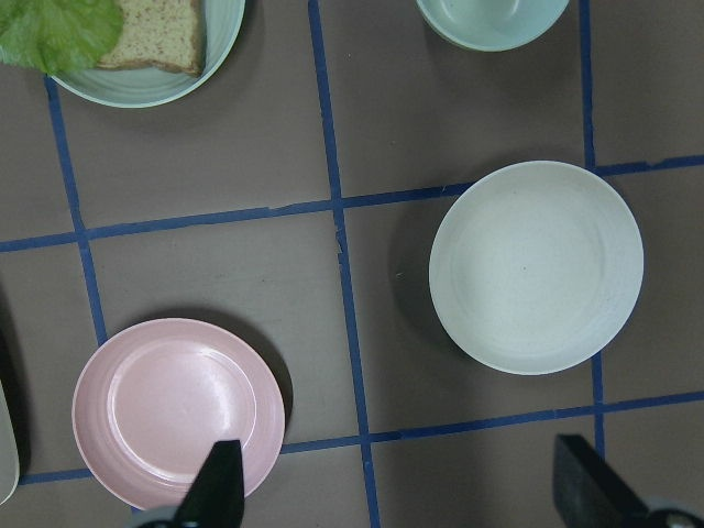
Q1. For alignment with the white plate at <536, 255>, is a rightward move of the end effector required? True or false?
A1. true

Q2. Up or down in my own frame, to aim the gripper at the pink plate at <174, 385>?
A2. down

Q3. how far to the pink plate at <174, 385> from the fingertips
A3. 39.9 centimetres

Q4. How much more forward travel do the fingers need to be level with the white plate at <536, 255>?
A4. 33.9 centimetres

